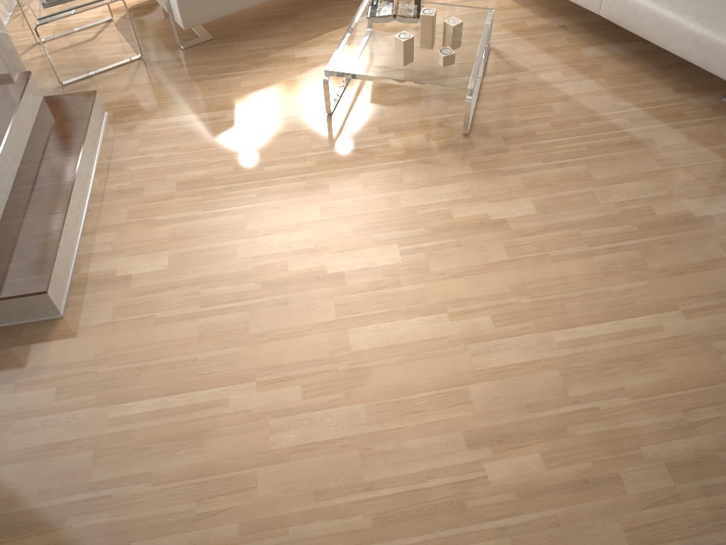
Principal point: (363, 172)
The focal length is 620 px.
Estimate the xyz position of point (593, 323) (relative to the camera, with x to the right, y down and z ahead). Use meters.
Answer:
(0.81, 0.53, 2.17)

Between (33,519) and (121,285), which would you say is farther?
(121,285)

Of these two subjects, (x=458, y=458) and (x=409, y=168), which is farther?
(x=409, y=168)

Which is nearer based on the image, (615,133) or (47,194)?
(47,194)

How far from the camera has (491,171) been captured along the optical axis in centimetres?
274

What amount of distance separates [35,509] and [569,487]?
1551mm

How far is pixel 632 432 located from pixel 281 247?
4.53ft

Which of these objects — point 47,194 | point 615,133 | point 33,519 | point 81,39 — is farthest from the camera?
point 81,39

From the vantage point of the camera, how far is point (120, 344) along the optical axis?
2186mm

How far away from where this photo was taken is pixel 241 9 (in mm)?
3454

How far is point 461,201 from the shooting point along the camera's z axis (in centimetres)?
262

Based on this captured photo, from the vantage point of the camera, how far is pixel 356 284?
2.33m

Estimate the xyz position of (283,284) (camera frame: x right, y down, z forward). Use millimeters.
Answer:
(-299, 420, 2346)

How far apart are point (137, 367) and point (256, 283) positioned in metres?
0.50

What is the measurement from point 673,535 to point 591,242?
103cm

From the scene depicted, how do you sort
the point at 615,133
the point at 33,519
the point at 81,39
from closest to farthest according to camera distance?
the point at 33,519 < the point at 615,133 < the point at 81,39

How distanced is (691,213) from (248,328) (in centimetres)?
181

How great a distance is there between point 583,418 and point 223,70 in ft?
7.99

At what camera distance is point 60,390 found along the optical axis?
207 centimetres

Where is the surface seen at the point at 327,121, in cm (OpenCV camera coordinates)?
(-17, -25, 303)

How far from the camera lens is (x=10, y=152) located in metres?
2.60

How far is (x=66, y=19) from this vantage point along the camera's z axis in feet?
12.6

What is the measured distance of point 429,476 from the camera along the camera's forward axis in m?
1.83
